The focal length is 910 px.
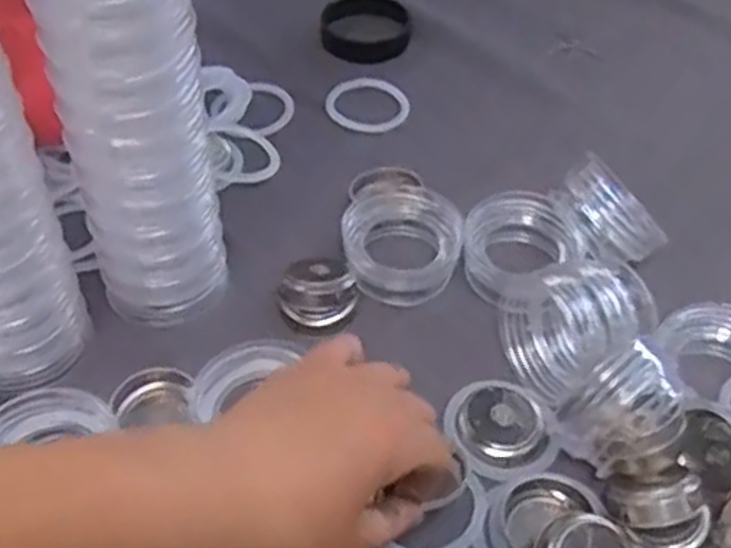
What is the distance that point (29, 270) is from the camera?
43.1 centimetres

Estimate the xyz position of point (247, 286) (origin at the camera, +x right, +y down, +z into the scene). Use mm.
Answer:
(-70, 7, 537)

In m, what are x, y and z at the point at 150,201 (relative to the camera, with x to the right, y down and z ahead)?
(-0.106, -0.036, 0.452)

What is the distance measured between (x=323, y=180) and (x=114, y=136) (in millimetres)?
192

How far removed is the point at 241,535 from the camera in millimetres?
328

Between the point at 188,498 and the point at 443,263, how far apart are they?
0.237m

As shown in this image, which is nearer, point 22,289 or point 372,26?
point 22,289

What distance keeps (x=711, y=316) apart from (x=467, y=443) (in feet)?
0.493

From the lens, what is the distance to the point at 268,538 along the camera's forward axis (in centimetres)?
33.1

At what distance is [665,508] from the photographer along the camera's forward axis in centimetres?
40.8

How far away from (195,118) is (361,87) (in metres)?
0.248

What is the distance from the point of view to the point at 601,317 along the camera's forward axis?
0.451 meters

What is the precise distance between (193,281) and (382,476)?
0.204 meters

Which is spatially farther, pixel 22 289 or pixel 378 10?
pixel 378 10

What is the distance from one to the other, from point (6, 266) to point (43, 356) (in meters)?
0.074

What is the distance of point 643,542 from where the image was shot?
1.346ft

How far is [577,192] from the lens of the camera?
0.520 metres

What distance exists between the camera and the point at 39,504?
12.02 inches

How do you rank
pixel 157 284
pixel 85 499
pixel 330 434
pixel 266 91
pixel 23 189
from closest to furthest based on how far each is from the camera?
pixel 85 499
pixel 330 434
pixel 23 189
pixel 157 284
pixel 266 91

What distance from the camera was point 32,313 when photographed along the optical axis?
0.450 metres

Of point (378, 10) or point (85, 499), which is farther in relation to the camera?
point (378, 10)

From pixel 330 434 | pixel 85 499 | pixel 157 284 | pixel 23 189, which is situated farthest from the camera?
pixel 157 284

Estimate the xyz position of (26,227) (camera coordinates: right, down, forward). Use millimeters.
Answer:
(-154, -21, 415)
